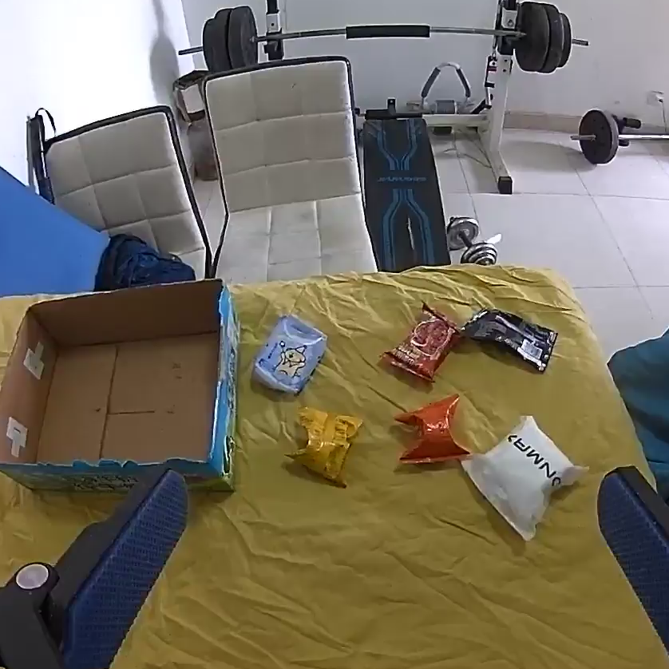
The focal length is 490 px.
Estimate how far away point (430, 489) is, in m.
0.56
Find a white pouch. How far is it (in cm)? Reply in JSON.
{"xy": [517, 477], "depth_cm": 52.7}
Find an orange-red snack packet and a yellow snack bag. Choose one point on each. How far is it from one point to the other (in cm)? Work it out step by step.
Orange-red snack packet: pixel (433, 419), depth ~ 58.0 cm
Yellow snack bag: pixel (331, 433), depth ~ 58.8 cm
Offset in the image plane ~ 12.5 cm
Depth offset = 58.8 - 58.0 = 0.8 cm
Straight-line distance = sqrt(offset in the image plane**2 + depth offset**2) = sqrt(12.5**2 + 0.8**2) = 12.5 cm
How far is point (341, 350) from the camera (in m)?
0.69
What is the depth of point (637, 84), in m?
2.23
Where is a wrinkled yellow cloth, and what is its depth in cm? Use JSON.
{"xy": [385, 617], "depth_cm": 47.8}
